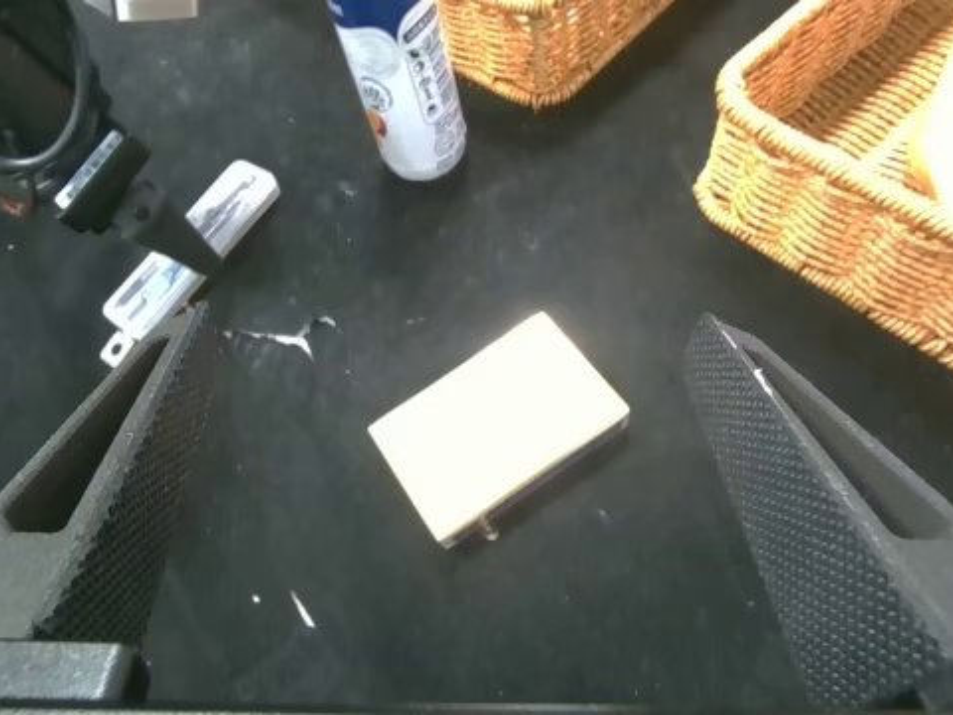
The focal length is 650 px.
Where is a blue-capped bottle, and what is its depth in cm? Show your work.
Pixel: (431, 122)
Edge pixels: (362, 95), (451, 69)
Size in pixels = √((451 - 362)² + (95 - 69)²) = 93 px
True size ≈ 4.7 cm
Distance = focal length × true size / size in pixels = 650 × 4.7 / 93 = 32.8 cm
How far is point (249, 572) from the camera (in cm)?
29.6
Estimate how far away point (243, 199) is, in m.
0.390
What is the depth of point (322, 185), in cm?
39.2
